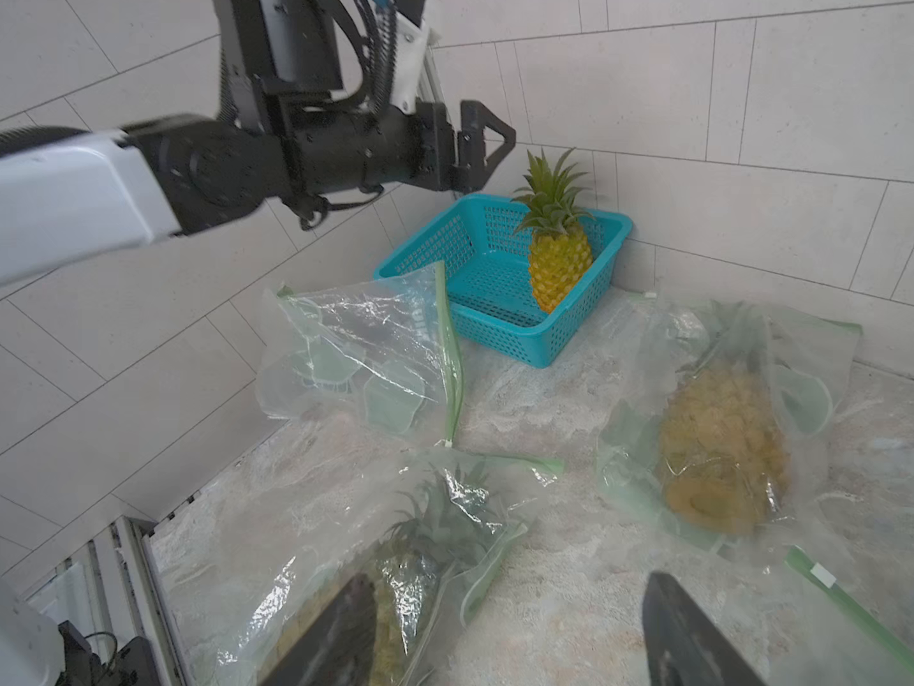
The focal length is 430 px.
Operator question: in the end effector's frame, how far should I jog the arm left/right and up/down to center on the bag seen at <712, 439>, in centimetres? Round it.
Right: 17 centimetres, down: 14 centimetres.
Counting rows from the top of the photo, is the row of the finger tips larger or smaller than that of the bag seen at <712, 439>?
Larger.
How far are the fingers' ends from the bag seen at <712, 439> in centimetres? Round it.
32 centimetres.
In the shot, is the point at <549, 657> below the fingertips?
Yes.
